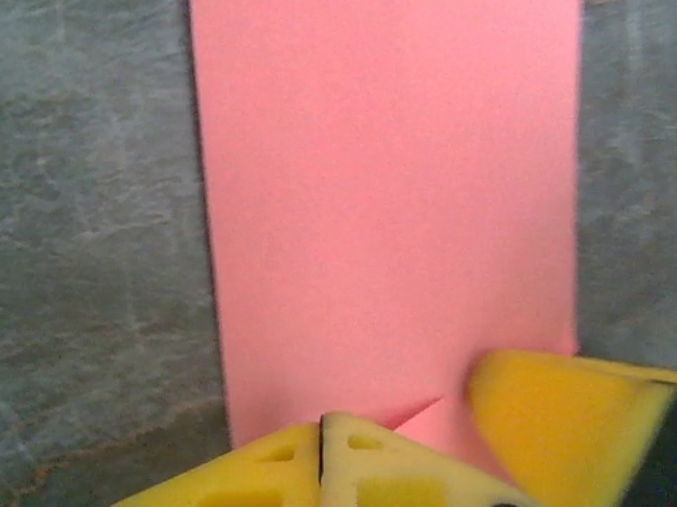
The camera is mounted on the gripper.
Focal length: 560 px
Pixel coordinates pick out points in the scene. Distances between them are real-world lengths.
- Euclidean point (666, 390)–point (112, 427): 9 cm.
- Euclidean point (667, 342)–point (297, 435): 15 cm.
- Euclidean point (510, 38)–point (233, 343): 9 cm.
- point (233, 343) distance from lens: 10 cm.
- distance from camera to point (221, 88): 9 cm.
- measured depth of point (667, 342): 18 cm.
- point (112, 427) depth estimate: 9 cm.
